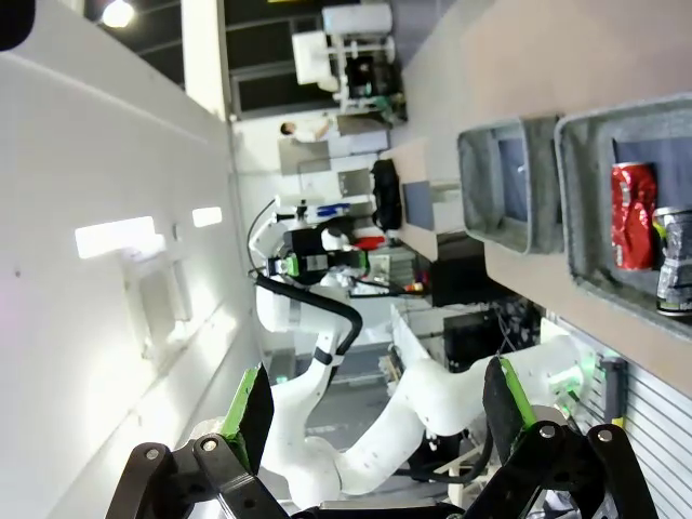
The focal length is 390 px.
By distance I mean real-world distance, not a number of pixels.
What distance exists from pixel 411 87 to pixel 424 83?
1.688 feet

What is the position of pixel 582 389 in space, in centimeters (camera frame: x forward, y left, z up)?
(73.9, -52.6, -26.6)

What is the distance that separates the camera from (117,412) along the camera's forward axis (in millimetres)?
1980

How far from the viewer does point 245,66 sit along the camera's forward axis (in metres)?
5.197

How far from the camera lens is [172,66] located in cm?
492.8

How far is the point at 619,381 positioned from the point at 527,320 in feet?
6.260

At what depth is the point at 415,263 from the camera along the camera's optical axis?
2.140 metres

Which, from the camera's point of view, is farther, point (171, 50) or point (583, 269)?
point (171, 50)

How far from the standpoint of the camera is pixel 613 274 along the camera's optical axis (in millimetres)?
449

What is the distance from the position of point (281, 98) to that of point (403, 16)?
2.288 meters

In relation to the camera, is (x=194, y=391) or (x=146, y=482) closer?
(x=146, y=482)

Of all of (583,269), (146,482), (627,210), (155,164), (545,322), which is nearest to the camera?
(146,482)

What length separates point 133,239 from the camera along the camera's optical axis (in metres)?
2.576

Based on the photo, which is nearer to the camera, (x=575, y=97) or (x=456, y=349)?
(x=575, y=97)

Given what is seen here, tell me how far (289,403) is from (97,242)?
1.988 meters

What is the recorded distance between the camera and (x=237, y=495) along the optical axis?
3.47 inches

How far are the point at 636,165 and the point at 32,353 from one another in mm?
2107

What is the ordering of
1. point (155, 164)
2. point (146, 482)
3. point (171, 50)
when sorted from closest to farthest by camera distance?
point (146, 482)
point (155, 164)
point (171, 50)

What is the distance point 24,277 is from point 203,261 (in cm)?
253.2

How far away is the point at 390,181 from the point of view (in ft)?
7.508

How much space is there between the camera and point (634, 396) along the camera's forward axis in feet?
1.918

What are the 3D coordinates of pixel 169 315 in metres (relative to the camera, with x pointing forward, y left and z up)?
(2.949, 1.383, -0.366)

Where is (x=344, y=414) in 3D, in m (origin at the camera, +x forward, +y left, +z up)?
(5.049, -0.014, -1.930)
